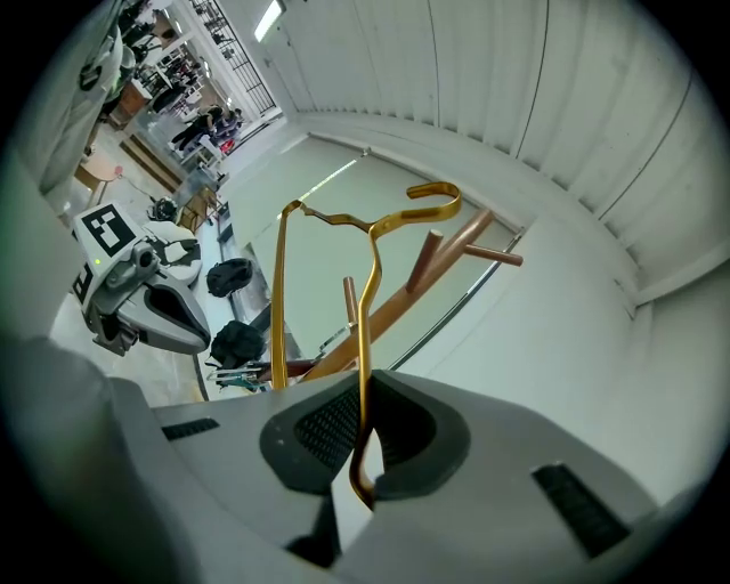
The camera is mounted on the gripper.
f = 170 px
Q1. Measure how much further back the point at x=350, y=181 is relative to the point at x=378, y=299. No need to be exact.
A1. roughly 0.46 m

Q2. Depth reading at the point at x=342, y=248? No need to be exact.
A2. roughly 1.24 m

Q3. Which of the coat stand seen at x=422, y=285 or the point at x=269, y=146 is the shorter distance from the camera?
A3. the coat stand seen at x=422, y=285

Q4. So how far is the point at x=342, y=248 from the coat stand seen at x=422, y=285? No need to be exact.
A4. roughly 1.07 m

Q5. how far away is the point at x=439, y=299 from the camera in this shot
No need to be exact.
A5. roughly 0.98 m

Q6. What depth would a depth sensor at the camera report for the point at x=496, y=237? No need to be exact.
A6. roughly 1.00 m

